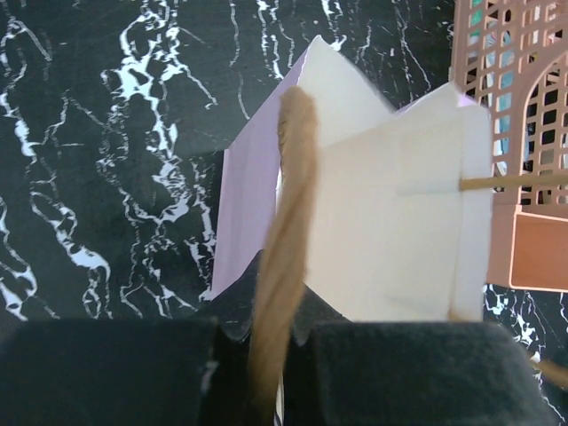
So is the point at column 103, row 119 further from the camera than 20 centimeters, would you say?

yes

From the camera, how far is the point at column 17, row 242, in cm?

27 centimeters

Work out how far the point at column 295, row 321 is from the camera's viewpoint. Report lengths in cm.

8 centimeters

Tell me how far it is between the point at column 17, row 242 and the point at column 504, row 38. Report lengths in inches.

18 inches

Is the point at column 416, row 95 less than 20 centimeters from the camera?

no

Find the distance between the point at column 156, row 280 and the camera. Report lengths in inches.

12 inches

